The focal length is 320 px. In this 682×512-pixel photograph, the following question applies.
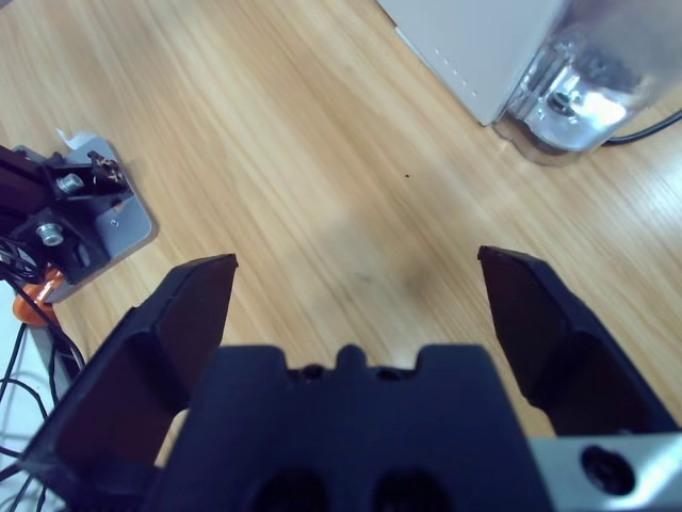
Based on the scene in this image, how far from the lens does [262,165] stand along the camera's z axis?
268 mm

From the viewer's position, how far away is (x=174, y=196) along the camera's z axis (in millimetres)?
268

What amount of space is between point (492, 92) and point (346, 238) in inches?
5.91

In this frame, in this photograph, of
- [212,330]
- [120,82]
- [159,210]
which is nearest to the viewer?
[212,330]

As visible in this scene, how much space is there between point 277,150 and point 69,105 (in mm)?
212

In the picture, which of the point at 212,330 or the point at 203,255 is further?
the point at 203,255

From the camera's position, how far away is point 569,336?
0.072m

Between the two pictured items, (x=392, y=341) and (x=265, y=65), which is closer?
(x=392, y=341)

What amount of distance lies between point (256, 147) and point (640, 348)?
0.337 metres

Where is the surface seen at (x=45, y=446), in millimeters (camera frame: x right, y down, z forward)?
(-49, 28, 49)

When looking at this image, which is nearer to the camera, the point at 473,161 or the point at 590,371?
the point at 590,371

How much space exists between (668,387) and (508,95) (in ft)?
0.784

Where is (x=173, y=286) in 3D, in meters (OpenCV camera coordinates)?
(-0.047, 0.004, 0.085)

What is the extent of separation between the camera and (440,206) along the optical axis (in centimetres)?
25.4

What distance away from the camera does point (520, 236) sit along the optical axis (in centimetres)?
24.6

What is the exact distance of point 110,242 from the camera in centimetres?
25.6

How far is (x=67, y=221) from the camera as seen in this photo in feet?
0.759

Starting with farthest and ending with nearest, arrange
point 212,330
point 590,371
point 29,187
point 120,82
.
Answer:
1. point 120,82
2. point 29,187
3. point 212,330
4. point 590,371

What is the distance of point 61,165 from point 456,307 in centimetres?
32.1

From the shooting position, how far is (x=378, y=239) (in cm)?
25.2

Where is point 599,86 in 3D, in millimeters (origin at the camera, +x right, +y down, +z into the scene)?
(143, -106, 178)

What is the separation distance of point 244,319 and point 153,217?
119 millimetres

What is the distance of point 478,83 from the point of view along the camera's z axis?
9.19 inches
